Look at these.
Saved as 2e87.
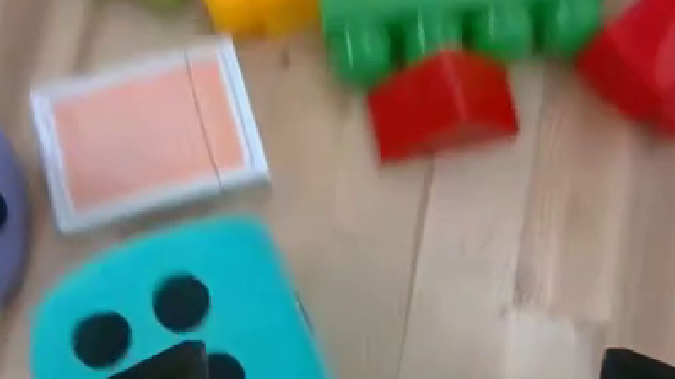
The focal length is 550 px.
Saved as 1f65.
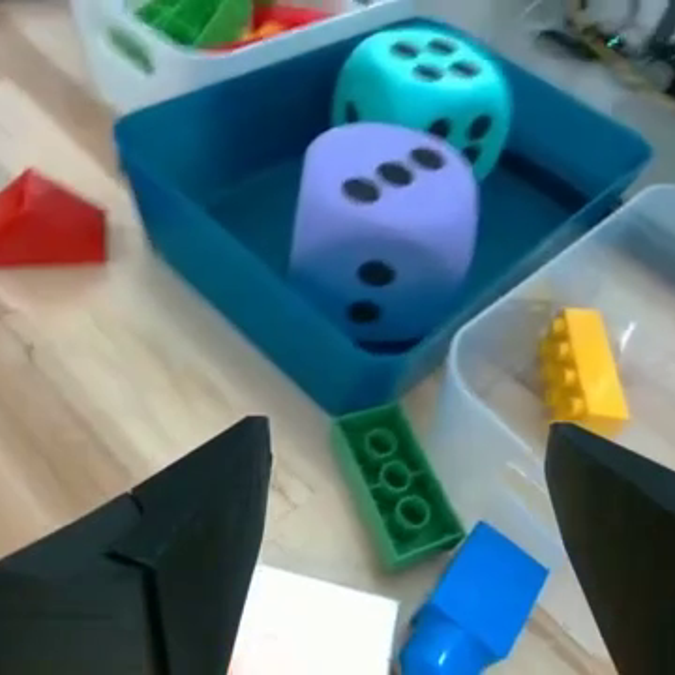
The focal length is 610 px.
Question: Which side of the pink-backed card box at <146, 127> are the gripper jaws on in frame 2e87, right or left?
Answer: Right

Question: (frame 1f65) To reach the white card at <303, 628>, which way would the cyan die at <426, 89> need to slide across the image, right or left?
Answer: Left

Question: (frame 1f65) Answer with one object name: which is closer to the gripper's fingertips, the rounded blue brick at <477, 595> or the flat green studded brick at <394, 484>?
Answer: The rounded blue brick

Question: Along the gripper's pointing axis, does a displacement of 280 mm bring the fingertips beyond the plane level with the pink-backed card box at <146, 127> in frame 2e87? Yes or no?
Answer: Yes

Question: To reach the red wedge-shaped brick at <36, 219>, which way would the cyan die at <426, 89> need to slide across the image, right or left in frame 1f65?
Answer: Left

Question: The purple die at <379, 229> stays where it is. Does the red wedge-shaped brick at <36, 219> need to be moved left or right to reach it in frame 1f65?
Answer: Right

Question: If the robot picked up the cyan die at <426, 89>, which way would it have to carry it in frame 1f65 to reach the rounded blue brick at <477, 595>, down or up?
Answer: Down

